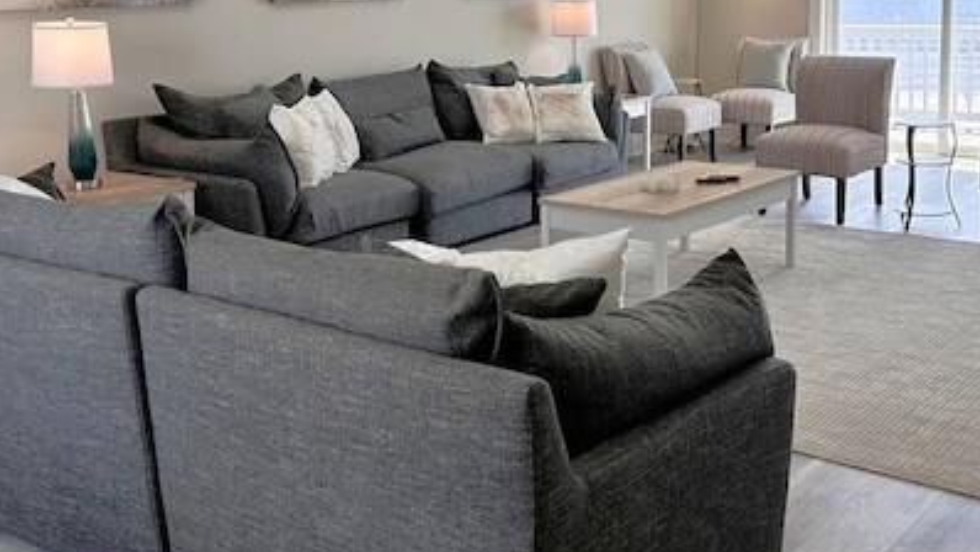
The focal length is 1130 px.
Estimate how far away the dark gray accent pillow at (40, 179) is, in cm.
356.6
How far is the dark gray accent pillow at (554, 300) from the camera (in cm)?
214.3
